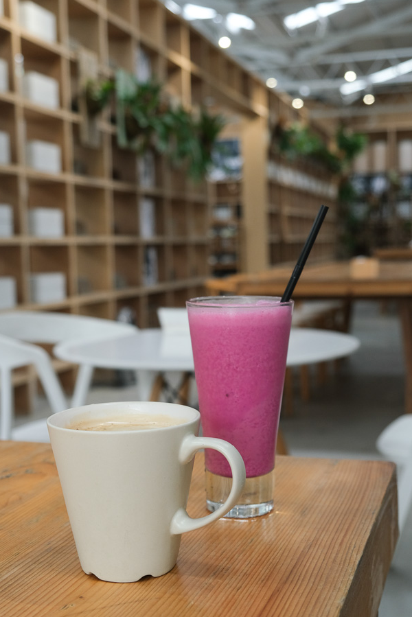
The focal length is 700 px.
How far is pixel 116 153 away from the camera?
481 cm

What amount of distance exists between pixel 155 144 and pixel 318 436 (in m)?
2.77

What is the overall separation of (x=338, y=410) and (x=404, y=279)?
1.28m

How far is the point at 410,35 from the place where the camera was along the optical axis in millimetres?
11029

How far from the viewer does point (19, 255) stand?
3.72m

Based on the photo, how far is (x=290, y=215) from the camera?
9.66 m

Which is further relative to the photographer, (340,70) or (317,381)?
(340,70)

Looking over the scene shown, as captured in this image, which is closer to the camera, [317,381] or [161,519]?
[161,519]

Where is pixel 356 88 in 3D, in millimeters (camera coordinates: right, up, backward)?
(2839, 4151, -13234)

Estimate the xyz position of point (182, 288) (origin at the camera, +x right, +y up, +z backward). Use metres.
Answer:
(-0.19, 0.16, -5.72)

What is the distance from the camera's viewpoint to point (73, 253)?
13.6 feet

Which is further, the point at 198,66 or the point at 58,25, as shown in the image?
the point at 198,66

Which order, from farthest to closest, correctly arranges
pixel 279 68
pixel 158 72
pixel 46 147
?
pixel 279 68, pixel 158 72, pixel 46 147

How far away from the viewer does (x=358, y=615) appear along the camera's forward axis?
1.39ft

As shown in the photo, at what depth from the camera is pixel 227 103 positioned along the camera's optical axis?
700cm

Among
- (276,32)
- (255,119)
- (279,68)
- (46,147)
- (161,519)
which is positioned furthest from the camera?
(279,68)

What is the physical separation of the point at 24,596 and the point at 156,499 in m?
0.09

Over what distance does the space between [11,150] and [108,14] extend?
135 centimetres

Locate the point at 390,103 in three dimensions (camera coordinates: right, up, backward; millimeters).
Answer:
(3696, 4115, -14086)

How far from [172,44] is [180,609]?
5.65 metres

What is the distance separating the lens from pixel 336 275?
308 centimetres

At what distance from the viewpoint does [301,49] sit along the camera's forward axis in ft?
34.0

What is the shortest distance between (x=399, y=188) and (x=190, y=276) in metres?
7.90
